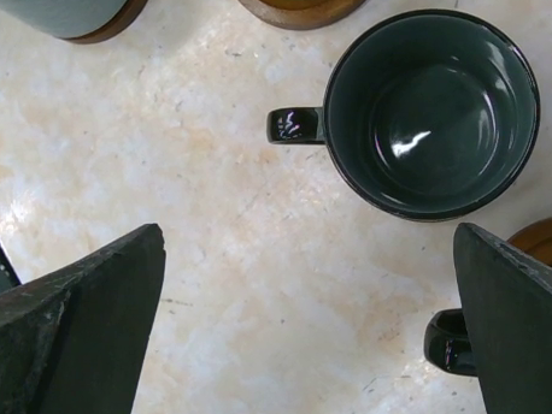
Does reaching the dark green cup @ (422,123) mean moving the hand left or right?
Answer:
Hmm, right.
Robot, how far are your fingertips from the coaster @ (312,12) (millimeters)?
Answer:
About 206 millimeters from the coaster @ (312,12).
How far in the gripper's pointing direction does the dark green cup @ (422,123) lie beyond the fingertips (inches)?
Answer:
That'd be 5.2 inches.
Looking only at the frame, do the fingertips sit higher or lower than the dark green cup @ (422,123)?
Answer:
The fingertips are lower in the frame.
